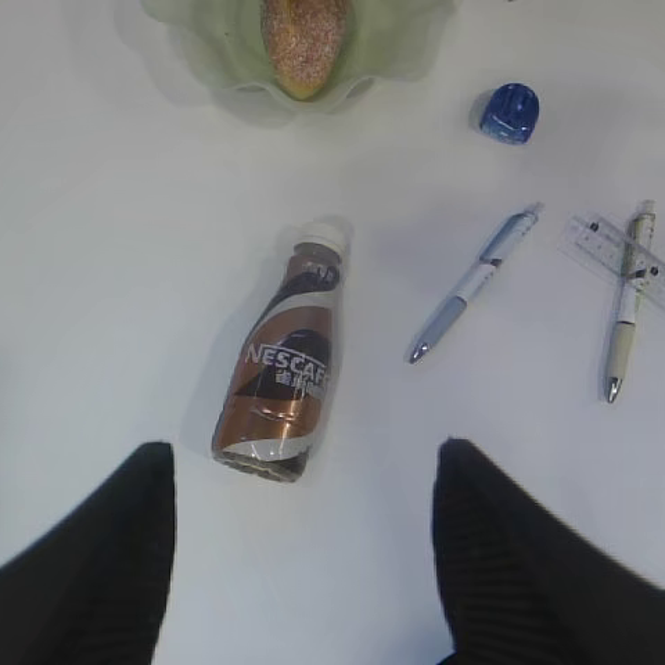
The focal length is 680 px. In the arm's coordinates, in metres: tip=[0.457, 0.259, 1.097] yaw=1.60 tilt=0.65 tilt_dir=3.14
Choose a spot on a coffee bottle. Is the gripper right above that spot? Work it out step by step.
Coffee bottle: pixel (284, 366)
Spot straight below the gripper: (283, 501)
Offset right in the image ≈ -0.002 m
Offset up in the image ≈ 0.075 m
Image right, in the arm's axes = (cos(yaw), sin(yaw)) = (cos(1.60), sin(1.60)) = (-0.029, 1.000)
Image up, in the arm's axes = (-sin(yaw), cos(yaw)) = (-1.000, -0.029)
Move = offset right * image right + offset up * image up = -0.002 * (-0.029, 1.000) + 0.075 * (-1.000, -0.029) = (-0.075, -0.004) m
New position = tip + move = (0.457, 0.259) + (-0.075, -0.004) = (0.382, 0.255) m
Length of the move = sqrt((-0.075)^2 + (-0.004)^2) = 0.075 m
Lined up (within 0.02 m)? 0.075 >= 0.02, so no
